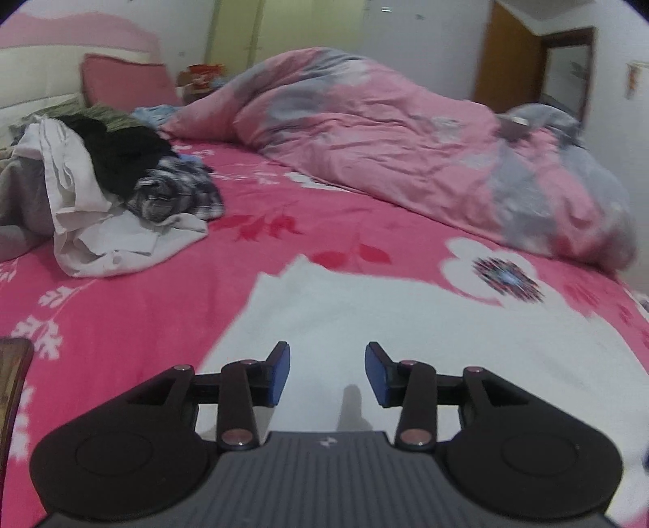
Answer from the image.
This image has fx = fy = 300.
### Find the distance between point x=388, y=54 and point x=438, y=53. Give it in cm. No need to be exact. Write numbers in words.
Forty-one centimetres.

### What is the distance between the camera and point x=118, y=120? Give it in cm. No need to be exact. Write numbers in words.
Sixty-two centimetres.

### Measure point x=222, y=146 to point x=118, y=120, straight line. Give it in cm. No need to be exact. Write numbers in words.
Thirty-five centimetres.

